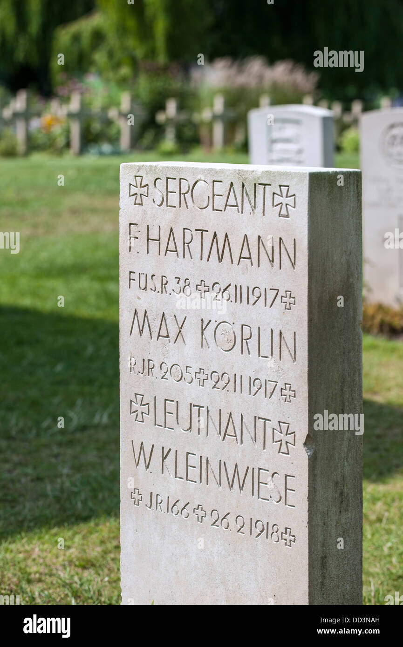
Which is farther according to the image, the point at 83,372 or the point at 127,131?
the point at 127,131

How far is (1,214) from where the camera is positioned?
37.8ft

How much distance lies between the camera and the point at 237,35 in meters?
25.6

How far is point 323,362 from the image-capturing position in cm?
261

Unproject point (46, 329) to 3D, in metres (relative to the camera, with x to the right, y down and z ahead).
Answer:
(-1.32, 0.05, 7.68)

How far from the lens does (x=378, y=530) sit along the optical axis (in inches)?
162

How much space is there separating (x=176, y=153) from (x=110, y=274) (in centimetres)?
855

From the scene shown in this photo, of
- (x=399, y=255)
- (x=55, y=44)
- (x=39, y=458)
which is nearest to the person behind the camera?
(x=39, y=458)

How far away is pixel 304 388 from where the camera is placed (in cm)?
259

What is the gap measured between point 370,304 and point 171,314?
567cm

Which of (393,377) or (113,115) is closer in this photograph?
(393,377)

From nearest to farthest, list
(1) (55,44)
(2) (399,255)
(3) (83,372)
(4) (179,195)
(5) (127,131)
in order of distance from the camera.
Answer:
(4) (179,195) → (3) (83,372) → (2) (399,255) → (5) (127,131) → (1) (55,44)

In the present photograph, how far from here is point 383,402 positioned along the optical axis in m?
6.03

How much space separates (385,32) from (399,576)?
22.8 meters

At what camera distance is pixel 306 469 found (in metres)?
2.62

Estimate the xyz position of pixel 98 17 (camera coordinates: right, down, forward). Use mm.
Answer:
(-2623, -7805, 22984)

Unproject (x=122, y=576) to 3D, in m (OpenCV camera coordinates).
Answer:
(-0.28, 0.91, 3.24)

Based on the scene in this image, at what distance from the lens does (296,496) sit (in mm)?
2658

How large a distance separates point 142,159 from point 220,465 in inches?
494

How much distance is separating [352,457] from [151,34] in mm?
19305

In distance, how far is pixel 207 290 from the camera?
9.19 feet

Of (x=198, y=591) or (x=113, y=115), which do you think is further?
(x=113, y=115)

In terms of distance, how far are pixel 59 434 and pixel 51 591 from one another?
6.22 ft
